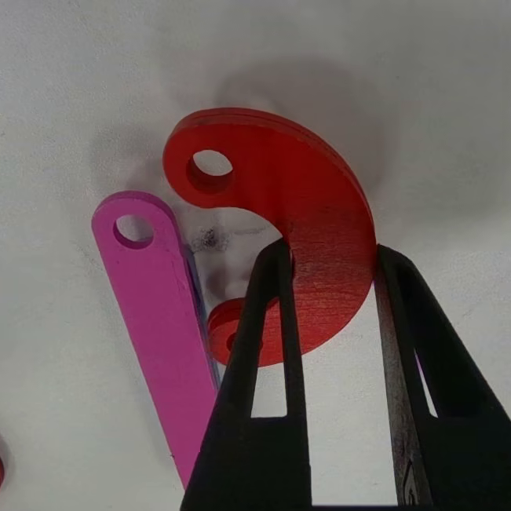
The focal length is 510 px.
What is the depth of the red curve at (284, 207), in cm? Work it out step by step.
Real size ≈ 5.9 cm
Endpoints: (208, 110), (360, 304)
Size in pixels = √((360 − 208)² + (304 − 110)²) = 246 px
Distance = focal length × real size ÷ size in pixels = 510 × 5.9 ÷ 246 = 12.2 cm
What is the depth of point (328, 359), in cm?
16.4
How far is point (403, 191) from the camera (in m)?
0.13
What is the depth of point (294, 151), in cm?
11.2
